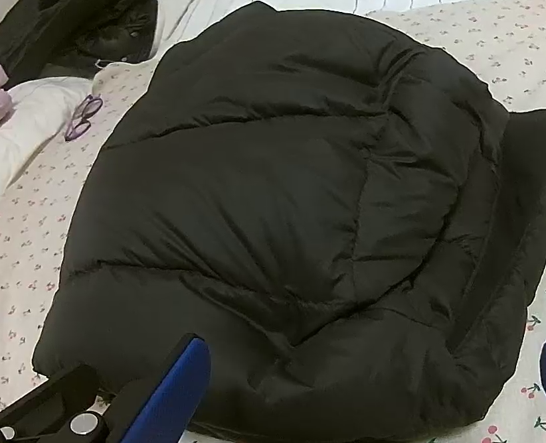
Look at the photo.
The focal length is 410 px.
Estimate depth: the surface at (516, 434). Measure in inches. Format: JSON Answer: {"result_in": 7.1}
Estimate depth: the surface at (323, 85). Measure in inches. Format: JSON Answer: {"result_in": 9.0}
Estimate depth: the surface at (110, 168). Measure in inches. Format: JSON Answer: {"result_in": 10.3}
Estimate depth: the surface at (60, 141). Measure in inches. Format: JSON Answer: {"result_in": 26.5}
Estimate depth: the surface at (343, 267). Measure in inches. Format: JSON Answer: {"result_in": 7.0}
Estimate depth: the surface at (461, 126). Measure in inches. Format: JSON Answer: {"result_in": 8.3}
